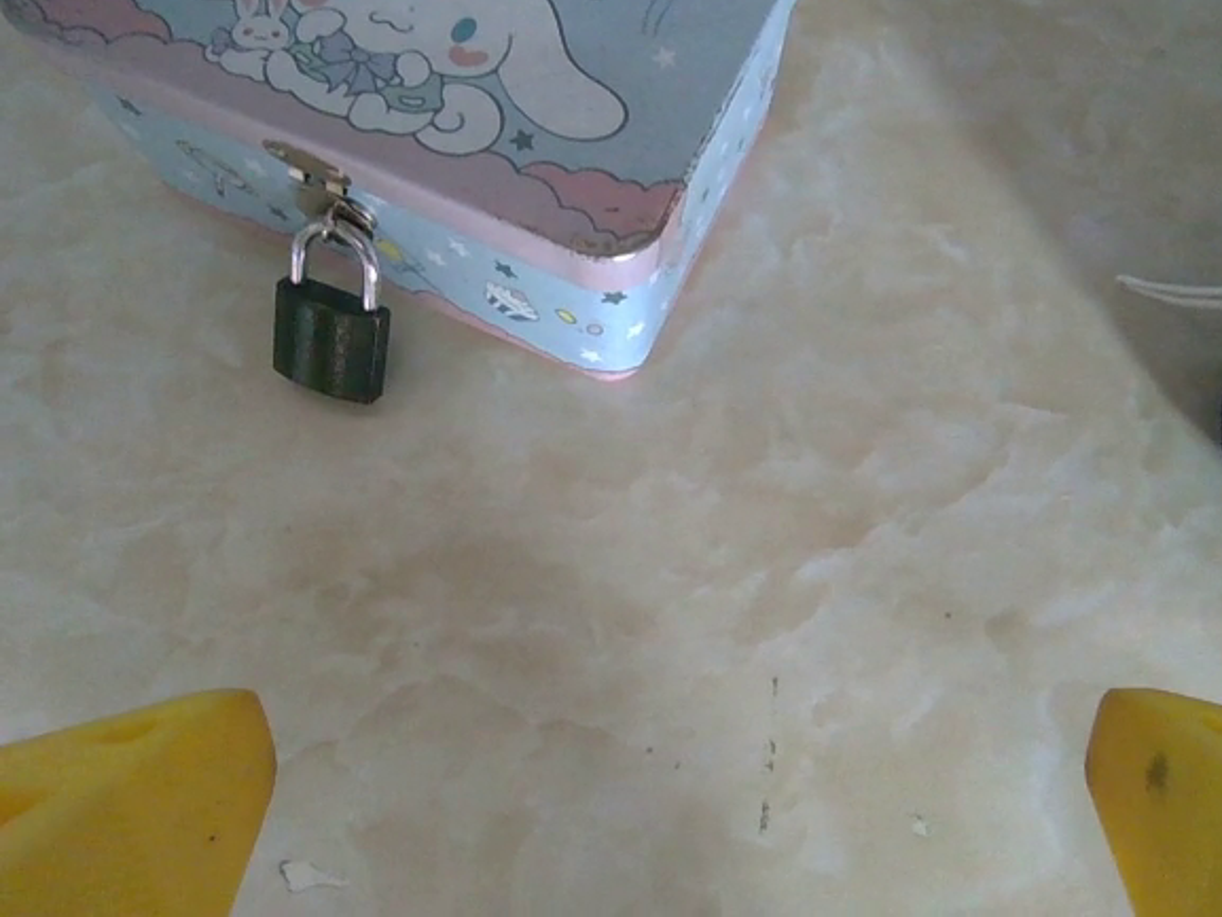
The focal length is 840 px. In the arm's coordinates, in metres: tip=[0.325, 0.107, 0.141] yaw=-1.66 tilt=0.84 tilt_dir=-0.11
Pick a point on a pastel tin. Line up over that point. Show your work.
Pastel tin: at (488, 49)
Going straight down, the gripper lands at: (665, 747)
Offset right in the picture ≈ -0.045 m
Offset up in the picture ≈ 0.157 m
Picture right, in the arm's axes = (cos(yaw), sin(yaw)) = (cos(-1.66), sin(-1.66)) = (-0.089, -0.996)
Picture up, in the arm's axes = (-sin(yaw), cos(yaw)) = (0.996, -0.089)
Move = offset right * picture right + offset up * picture up = -0.045 * (-0.089, -0.996) + 0.157 * (0.996, -0.089) = (0.160, 0.031) m
Target = tip + move = (0.325, 0.107) + (0.160, 0.031) = (0.485, 0.138) m
Length of the move = sqrt(0.160^2 + 0.031^2) = 0.163 m
Lined up before moving (within 0.02 m)? 0.163 >= 0.02, so no
